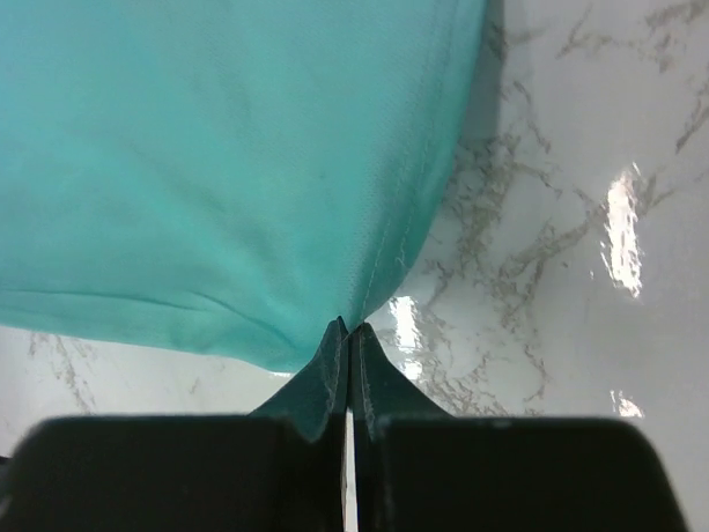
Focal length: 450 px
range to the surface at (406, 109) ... 17 cm.
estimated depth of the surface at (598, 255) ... 16 cm.
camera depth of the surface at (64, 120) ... 23 cm.
